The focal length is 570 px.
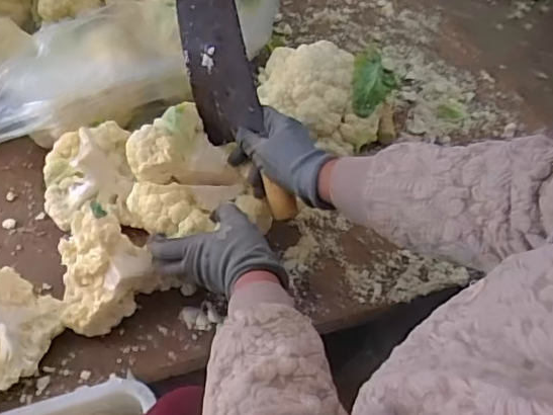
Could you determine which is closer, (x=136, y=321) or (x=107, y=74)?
(x=136, y=321)

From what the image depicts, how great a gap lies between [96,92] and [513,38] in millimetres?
1098

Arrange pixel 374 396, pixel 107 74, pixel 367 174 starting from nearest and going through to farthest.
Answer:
pixel 374 396 < pixel 367 174 < pixel 107 74

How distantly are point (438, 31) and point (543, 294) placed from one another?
80.7cm

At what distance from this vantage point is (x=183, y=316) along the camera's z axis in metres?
0.651

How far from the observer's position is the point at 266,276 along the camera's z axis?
0.525 meters

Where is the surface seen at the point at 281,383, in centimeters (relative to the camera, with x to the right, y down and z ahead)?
(0.3, 11.9, 38.7)

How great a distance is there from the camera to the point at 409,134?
801 millimetres

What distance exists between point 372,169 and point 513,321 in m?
0.302

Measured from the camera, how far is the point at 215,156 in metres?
0.669

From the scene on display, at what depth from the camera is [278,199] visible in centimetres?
62.6

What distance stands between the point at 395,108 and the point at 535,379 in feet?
2.181

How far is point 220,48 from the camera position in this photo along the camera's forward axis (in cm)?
62.5

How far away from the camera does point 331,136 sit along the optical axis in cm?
72.9

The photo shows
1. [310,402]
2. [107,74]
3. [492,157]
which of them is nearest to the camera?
[310,402]

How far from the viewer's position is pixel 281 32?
98.0 cm

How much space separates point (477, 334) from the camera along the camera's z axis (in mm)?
282

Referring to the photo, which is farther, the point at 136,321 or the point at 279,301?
the point at 136,321

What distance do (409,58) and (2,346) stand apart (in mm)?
709

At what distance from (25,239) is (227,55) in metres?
0.367

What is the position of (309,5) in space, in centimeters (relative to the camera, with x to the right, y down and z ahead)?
(6.0, -36.2, 102.7)

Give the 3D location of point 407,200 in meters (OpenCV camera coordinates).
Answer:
(0.113, -0.006, 0.498)

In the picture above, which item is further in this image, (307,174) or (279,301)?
(307,174)
